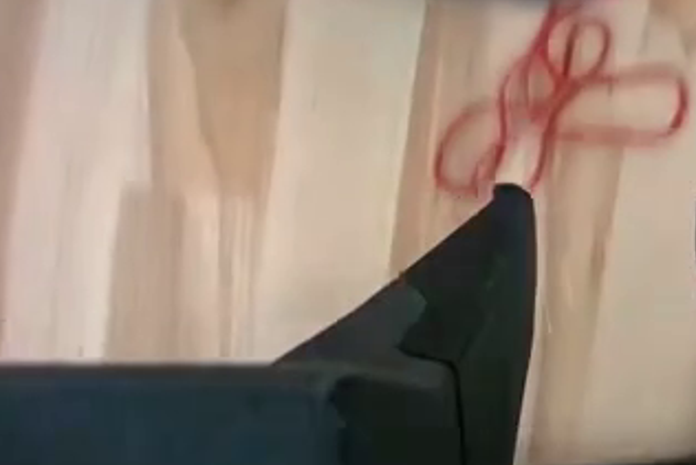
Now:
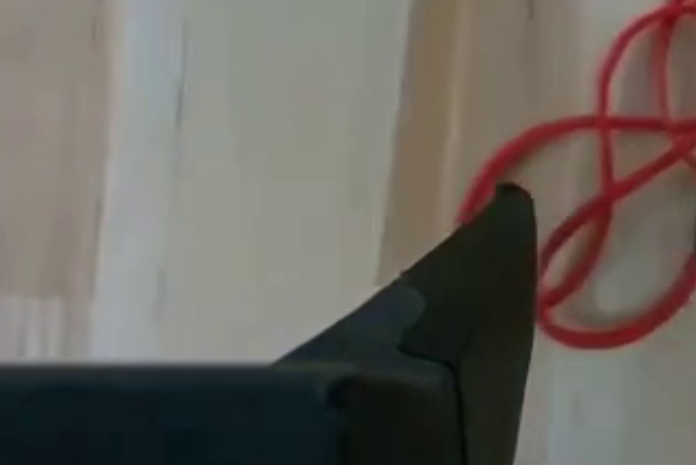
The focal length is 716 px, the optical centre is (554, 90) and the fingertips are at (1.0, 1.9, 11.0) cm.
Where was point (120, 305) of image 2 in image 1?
[280, 198]
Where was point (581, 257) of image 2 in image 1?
[492, 165]
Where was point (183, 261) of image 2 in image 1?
[311, 176]
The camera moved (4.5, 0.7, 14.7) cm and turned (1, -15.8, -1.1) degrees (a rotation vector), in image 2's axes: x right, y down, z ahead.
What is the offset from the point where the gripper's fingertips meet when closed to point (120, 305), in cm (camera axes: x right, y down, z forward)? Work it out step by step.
Same point in image 1: (280, 198)
Lens distortion: small
Corrected for the turn = (280, 198) rotated by (-1, 15.8, 1.1) degrees = (487, 201)
Shift in x = 487 - 120 = 367 px
Pixels from centre = 487 - 554 = -67 px
Depth = (focal length × move right - pixels from centre × move ahead) / shift = (716 × 4.5 - (-67) × 14.7) / 367 = (3222 - (-984.9)) / 367 = 4206.9 / 367 = 11.5 cm
Right of the camera = (x - centre x) × depth / focal length = (120 - 554) × 11.5 / 716 = -7.0 cm
Down from the camera = (y - centre y) × depth / focal length = (305 - 90) × 11.5 / 716 = 3.5 cm
From the fingertips = (right, down, depth) - fingertips = (-7.0, 3.5, 11.5) - (1.0, 1.9, 11.0) = (-8.0, 1.6, 0.5) cm
Between the fingers? no
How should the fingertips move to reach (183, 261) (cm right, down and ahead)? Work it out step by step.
Same point in image 1: (311, 176)
Lens distortion: small
Corrected for the turn = (311, 176) rotated by (-1, 15.8, 1.1) degrees = (515, 181)
Shift in x = 515 - 183 = 332 px
Pixels from centre = 515 - 554 = -39 px
Depth = (focal length × move right - pixels from centre × move ahead) / shift = (716 × 4.5 - (-39) × 14.7) / 332 = (3222 - (-573.3)) / 332 = 3795.3 / 332 = 11.4 cm
Right of the camera = (x - centre x) × depth / focal length = (183 - 554) × 11.4 / 716 = -5.9 cm
Down from the camera = (y - centre y) × depth / focal length = (261 - 90) × 11.4 / 716 = 2.7 cm
From the fingertips = (right, down, depth) - fingertips = (-5.9, 2.7, 11.4) - (1.0, 1.9, 11.0) = (-6.9, 0.8, 0.4) cm
Between the fingers? no
